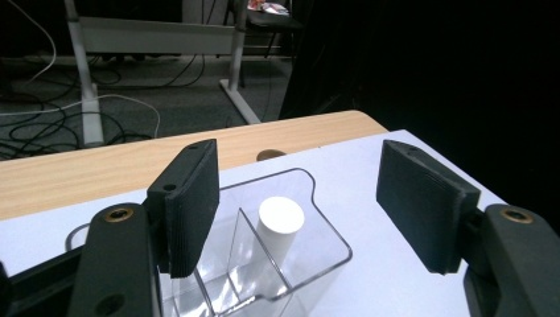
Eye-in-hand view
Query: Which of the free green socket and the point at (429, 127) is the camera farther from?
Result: The camera can't see the free green socket from here.
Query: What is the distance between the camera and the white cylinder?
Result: approximately 16.1 cm
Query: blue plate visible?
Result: no
